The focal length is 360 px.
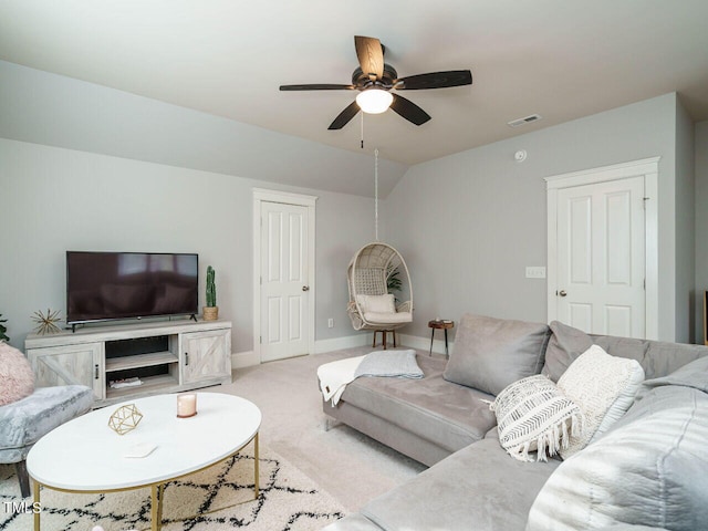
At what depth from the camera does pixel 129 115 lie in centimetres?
331

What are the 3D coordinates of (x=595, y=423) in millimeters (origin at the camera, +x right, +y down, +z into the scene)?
(892, 582, 1329)

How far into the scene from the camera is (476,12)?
2.13 m

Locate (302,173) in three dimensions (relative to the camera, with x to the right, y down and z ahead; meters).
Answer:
(-0.68, -1.22, 4.75)

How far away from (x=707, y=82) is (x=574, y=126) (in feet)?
3.32

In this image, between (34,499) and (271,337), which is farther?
(271,337)

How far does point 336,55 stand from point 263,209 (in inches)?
97.3

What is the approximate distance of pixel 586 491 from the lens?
0.69 m

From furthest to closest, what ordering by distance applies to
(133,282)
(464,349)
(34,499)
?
(133,282) > (464,349) > (34,499)

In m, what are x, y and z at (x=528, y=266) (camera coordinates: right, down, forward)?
(2.03, 0.01, 4.19)

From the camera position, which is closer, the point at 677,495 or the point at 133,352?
the point at 677,495

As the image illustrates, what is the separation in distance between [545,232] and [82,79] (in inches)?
182

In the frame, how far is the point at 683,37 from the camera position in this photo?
239cm

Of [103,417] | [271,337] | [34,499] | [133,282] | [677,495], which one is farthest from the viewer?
[271,337]

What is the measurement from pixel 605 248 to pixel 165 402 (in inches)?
159

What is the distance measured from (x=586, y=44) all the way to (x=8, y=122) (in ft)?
15.0

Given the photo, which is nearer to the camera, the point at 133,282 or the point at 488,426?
the point at 488,426

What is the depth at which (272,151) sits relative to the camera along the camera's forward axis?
4254 mm

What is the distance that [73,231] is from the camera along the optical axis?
136 inches

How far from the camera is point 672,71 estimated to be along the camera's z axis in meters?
2.81

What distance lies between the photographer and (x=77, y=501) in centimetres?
184

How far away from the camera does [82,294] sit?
3.25 m

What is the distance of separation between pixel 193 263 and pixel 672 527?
4.00 meters
